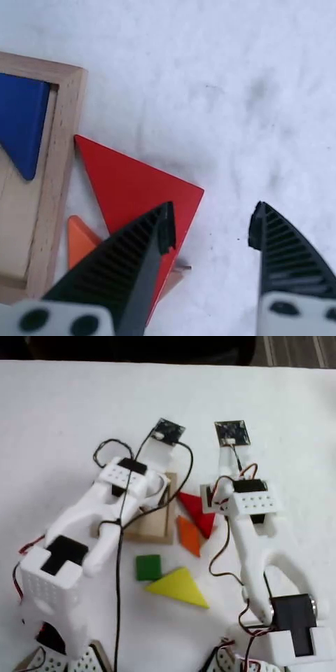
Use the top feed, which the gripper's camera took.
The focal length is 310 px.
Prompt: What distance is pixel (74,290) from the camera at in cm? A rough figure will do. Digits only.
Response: 9

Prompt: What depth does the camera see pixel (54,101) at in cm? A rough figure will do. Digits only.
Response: 16

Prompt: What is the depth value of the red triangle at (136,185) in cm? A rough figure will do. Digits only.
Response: 15

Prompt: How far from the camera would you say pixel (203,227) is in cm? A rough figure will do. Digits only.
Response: 16

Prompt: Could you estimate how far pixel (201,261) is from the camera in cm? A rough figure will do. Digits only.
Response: 16

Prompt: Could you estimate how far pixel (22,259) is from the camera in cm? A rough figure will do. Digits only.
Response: 16

